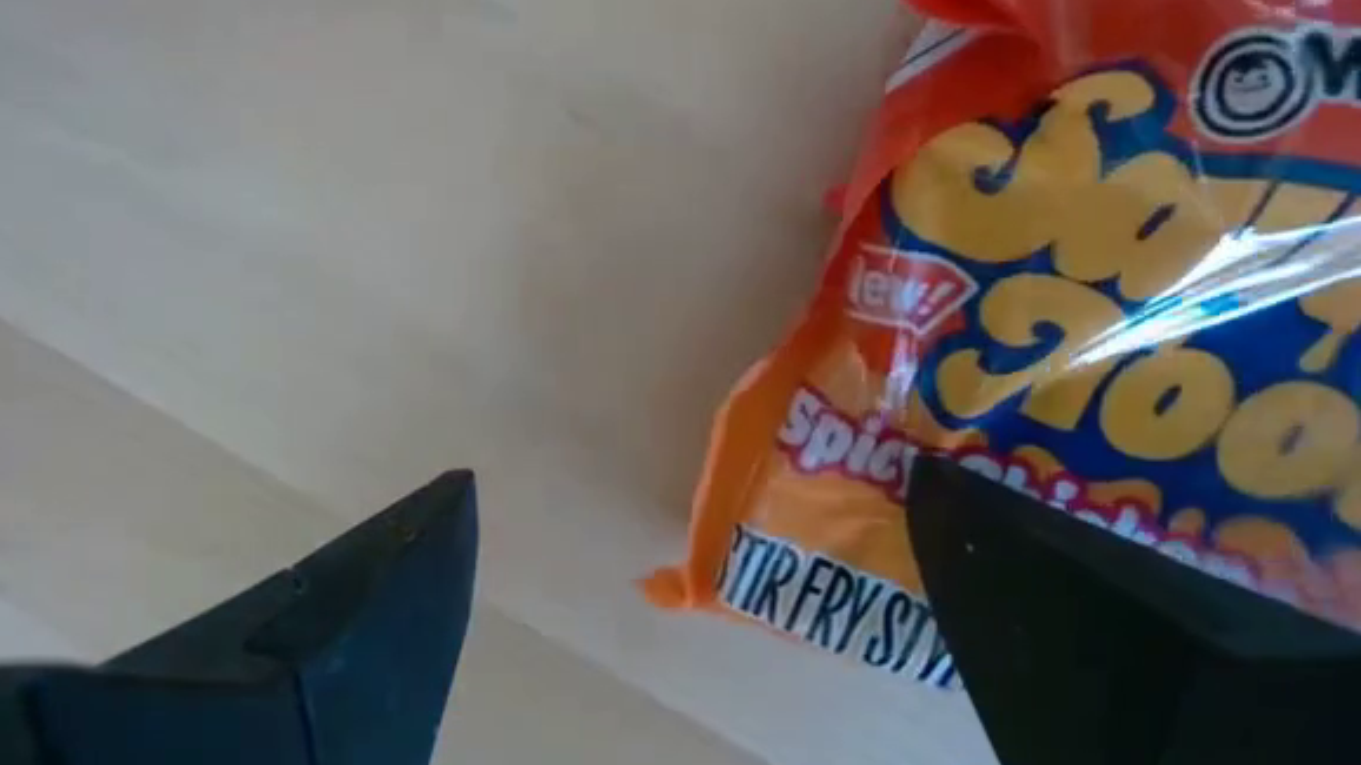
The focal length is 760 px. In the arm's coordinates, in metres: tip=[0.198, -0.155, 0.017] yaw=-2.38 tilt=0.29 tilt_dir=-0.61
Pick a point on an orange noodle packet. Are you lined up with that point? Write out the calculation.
Orange noodle packet: at (1065, 361)
Spot straight below the gripper: (693, 508)
Gap right in the image ≈ 0.047 m
Gap up in the image ≈ 0.022 m
Image right, in the arm's axes = (cos(yaw), sin(yaw)) = (cos(-2.38), sin(-2.38)) = (-0.724, -0.690)
Image up, in the arm's axes = (-sin(yaw), cos(yaw)) = (0.690, -0.724)
Move = gap right · image right + gap up · image up = 0.047 · (-0.724, -0.690) + 0.022 · (0.690, -0.724) = (-0.019, -0.048) m
Target = tip + move = (0.198, -0.155) + (-0.019, -0.048) = (0.179, -0.203) m
Distance to move = √((-0.019)² + (-0.048)²) = 0.052 m
Lined up (within 0.02 m)? 0.052 ≥ 0.02, so no
